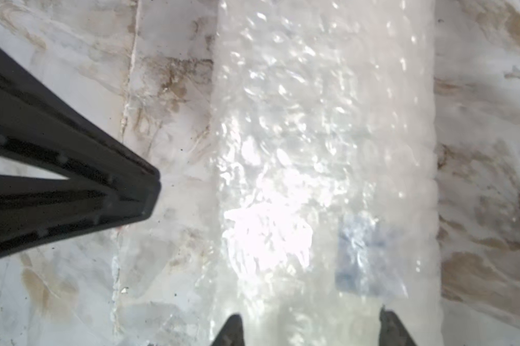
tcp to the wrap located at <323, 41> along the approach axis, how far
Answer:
6.8 centimetres
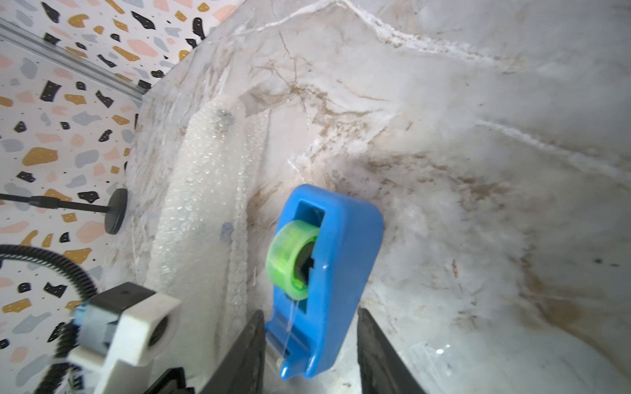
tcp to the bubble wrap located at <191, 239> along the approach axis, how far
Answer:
11.7 centimetres
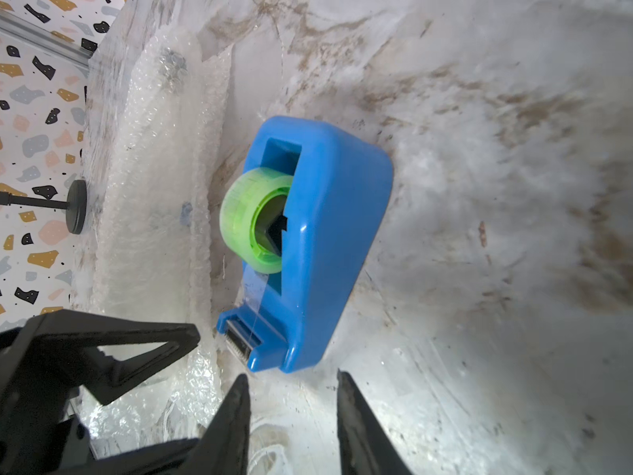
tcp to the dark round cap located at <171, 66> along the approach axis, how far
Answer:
18.8 centimetres
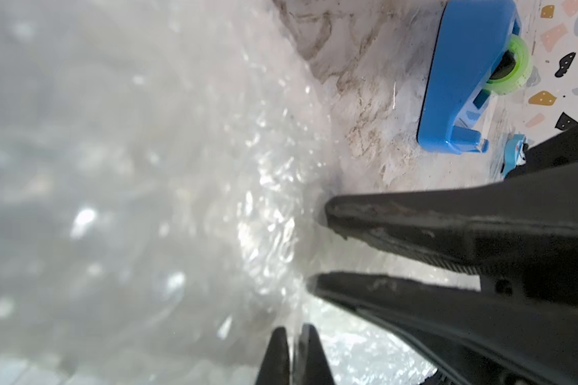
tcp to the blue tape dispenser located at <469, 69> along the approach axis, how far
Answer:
20.4 centimetres
